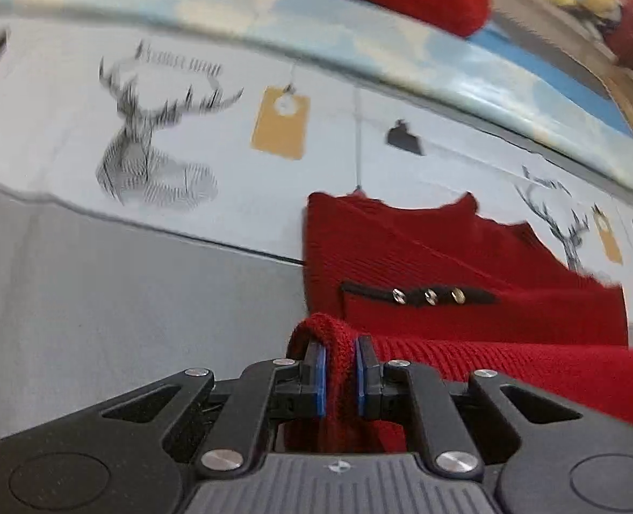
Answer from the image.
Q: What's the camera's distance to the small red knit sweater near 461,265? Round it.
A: 41 cm.
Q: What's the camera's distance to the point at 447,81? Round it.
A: 64 cm.
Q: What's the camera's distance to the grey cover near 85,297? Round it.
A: 29 cm.
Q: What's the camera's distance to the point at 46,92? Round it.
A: 36 cm.
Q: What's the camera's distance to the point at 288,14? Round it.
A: 59 cm.
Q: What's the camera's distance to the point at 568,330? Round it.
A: 40 cm.
